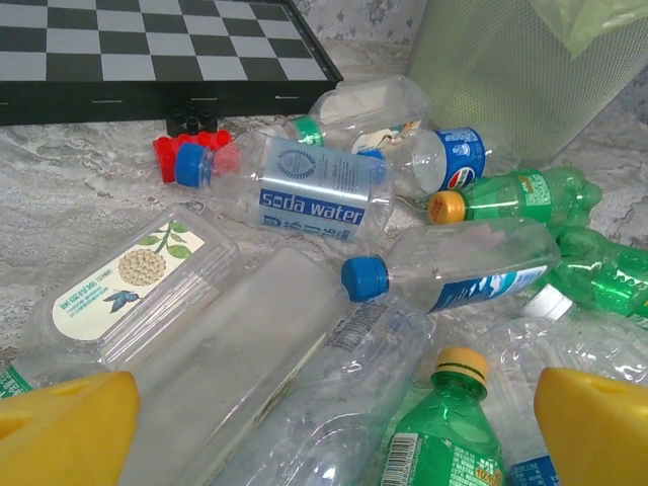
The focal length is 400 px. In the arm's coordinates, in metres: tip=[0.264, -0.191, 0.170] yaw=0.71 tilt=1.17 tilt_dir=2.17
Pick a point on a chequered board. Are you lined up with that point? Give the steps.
Chequered board: at (93, 41)
Going straight down, the gripper lands at: (275, 479)
Error right in the image ≈ -0.193 m
Error up in the image ≈ 0.327 m
Image right, in the arm's axes = (cos(yaw), sin(yaw)) = (cos(0.71), sin(0.71)) = (0.758, 0.652)
Image up, in the arm's axes = (-sin(yaw), cos(yaw)) = (-0.652, 0.758)
Move = error right × image right + error up × image up = -0.193 × (0.758, 0.652) + 0.327 × (-0.652, 0.758) = (-0.359, 0.122) m
Target = tip + move = (0.264, -0.191) + (-0.359, 0.122) = (-0.095, -0.069) m
Distance to move = √((-0.359)² + 0.122²) = 0.379 m
Lined up (within 0.02 m)? 0.379 ≥ 0.02, so no
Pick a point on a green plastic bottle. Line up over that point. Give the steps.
Green plastic bottle: at (601, 273)
Going straight down, the gripper lands at: (275, 479)
Error right in the image ≈ 0.237 m
Error up in the image ≈ 0.147 m
Image right, in the arm's axes = (cos(yaw), sin(yaw)) = (cos(0.71), sin(0.71)) = (0.758, 0.652)
Image up, in the arm's axes = (-sin(yaw), cos(yaw)) = (-0.652, 0.758)
Move = error right × image right + error up × image up = 0.237 × (0.758, 0.652) + 0.147 × (-0.652, 0.758) = (0.084, 0.266) m
Target = tip + move = (0.264, -0.191) + (0.084, 0.266) = (0.348, 0.075) m
Distance to move = √(0.084² + 0.266²) = 0.279 m
Lined up to begin with (within 0.02 m)? 0.279 ≥ 0.02, so no
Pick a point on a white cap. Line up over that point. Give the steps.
White cap: at (550, 304)
Going straight down, the gripper lands at: (275, 479)
Error right in the image ≈ 0.182 m
Error up in the image ≈ 0.115 m
Image right, in the arm's axes = (cos(yaw), sin(yaw)) = (cos(0.71), sin(0.71)) = (0.758, 0.652)
Image up, in the arm's axes = (-sin(yaw), cos(yaw)) = (-0.652, 0.758)
Move = error right × image right + error up × image up = 0.182 × (0.758, 0.652) + 0.115 × (-0.652, 0.758) = (0.063, 0.206) m
Target = tip + move = (0.264, -0.191) + (0.063, 0.206) = (0.327, 0.015) m
Distance to move = √(0.063² + 0.206²) = 0.215 m
Lined up to begin with (within 0.02 m)? 0.215 ≥ 0.02, so no
